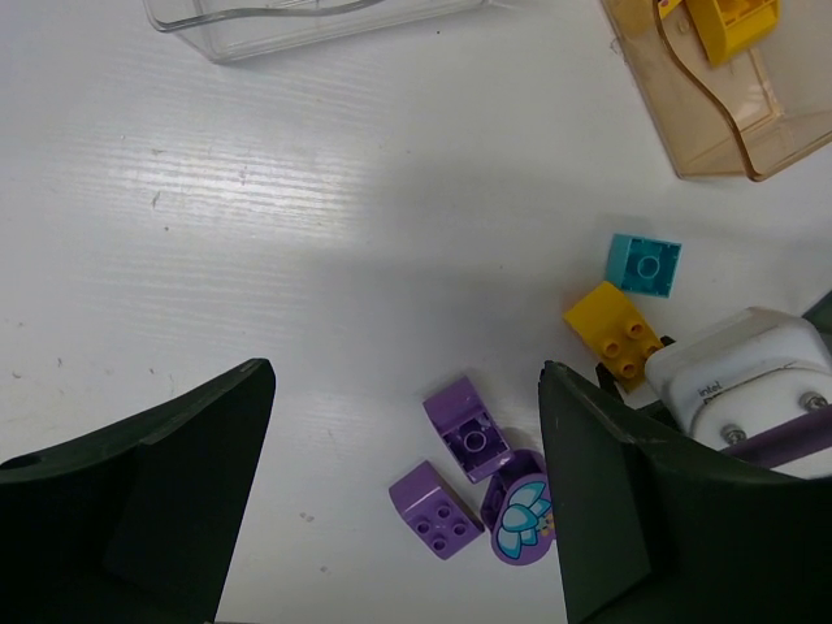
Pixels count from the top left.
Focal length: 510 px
Prompt: So that the arms' paths don't cross, which object should the left-hand arm in the image handle, the small yellow lego at (605, 317) or the purple brick at (432, 510)?
1. the purple brick 2. the small yellow lego
Response: 1

Prompt: As a shutter curtain closes across the frame starting from the left, which is hidden last, the small yellow lego at (605, 317) or the purple brick at (432, 510)?
1. the small yellow lego 2. the purple brick
Response: 1

Prompt: If this image were a map with north pointing up, which of the small yellow lego at (605, 317) or the purple brick at (432, 510) would lie further north?
1. the purple brick 2. the small yellow lego
Response: 2

Prompt: In photo terms, if a rope tied to the amber bin at (749, 116) is pulled leftwards, does the amber bin at (749, 116) move toward the centre or away from the centre?
1. toward the centre 2. away from the centre
Response: 1

Prompt: The amber bin at (749, 116) lands on which side, left or right, if the image is flipped side-to-side?
1. left 2. right
Response: 1

